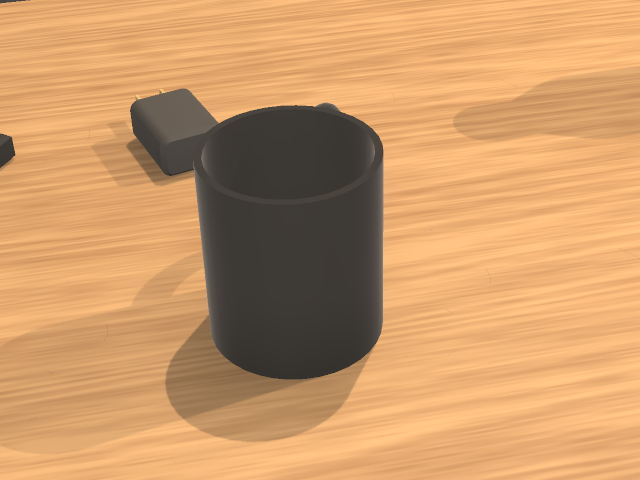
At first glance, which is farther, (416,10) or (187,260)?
(416,10)

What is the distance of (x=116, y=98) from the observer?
0.613 meters

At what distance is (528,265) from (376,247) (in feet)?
0.300

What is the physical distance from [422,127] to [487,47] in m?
0.095

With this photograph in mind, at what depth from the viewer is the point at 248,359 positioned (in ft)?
1.425

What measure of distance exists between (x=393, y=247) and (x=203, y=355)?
0.100 m

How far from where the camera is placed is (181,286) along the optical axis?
1.579 ft

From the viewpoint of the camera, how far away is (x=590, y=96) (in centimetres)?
60.1

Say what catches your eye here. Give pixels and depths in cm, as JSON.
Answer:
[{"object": "charger", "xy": [170, 128], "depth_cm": 54.3}]

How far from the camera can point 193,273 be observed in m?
0.488

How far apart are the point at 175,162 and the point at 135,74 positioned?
109 mm

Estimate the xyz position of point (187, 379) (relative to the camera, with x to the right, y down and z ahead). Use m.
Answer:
(-0.049, 0.051, 0.435)

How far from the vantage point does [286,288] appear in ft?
1.342

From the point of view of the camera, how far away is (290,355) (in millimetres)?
427

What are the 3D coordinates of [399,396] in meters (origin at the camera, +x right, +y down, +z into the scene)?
(0.029, 0.056, 0.425)

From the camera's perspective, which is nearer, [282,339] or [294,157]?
[282,339]

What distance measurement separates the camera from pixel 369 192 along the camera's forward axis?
0.404 m

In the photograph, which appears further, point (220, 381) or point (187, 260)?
point (187, 260)
